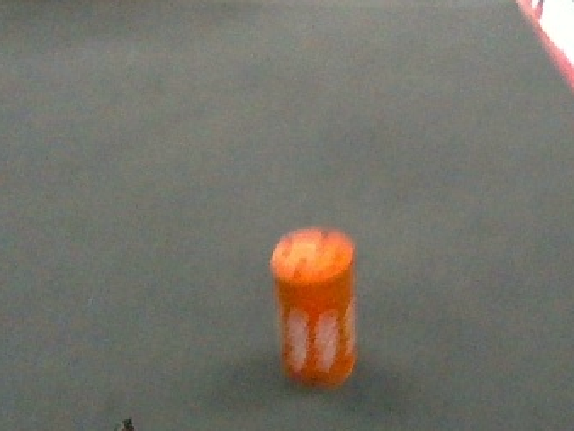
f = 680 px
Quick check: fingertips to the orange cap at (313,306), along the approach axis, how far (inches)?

8.9 in

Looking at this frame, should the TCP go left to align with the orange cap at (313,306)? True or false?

true

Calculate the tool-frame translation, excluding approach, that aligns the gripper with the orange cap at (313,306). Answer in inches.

left: 1.3 in and down: 5.3 in

